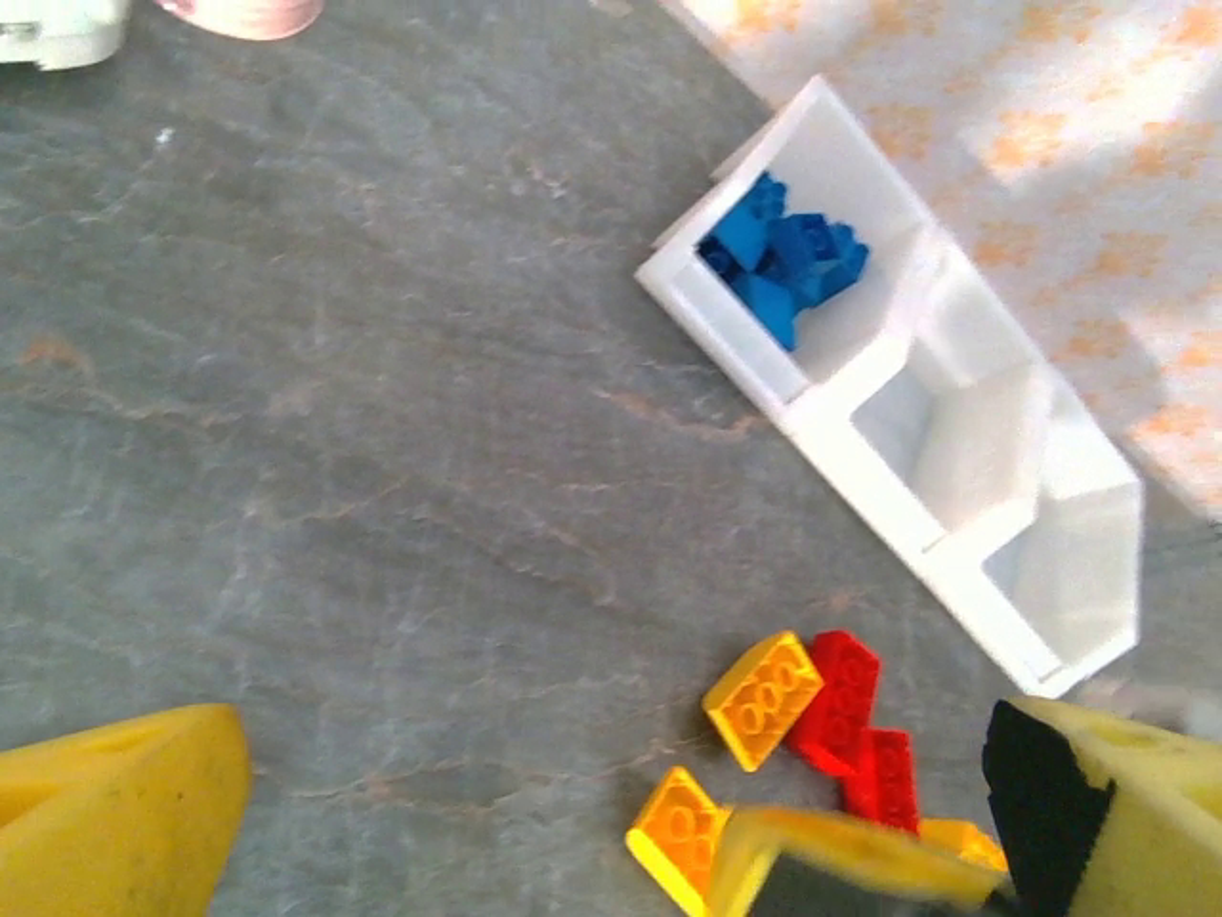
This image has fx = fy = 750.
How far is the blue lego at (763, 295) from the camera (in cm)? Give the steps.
Actual size ~ 4.2 cm
Endpoints: (743, 275), (795, 328)
Size in the image = sqrt((795 - 743)**2 + (328 - 275)**2) = 74 px
Distance from the camera = focal length * actual size / size in the image = 750 * 4.2 / 74 = 42.6 cm
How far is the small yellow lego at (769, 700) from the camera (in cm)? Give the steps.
Actual size ~ 3.7 cm
Endpoints: (734, 665), (792, 723)
Size in the image = sqrt((792 - 734)**2 + (723 - 665)**2) = 82 px
Distance from the camera = focal length * actual size / size in the image = 750 * 3.7 / 82 = 33.8 cm
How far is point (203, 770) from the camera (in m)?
0.09
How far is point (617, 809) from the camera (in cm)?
30.8
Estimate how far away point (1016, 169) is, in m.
0.58
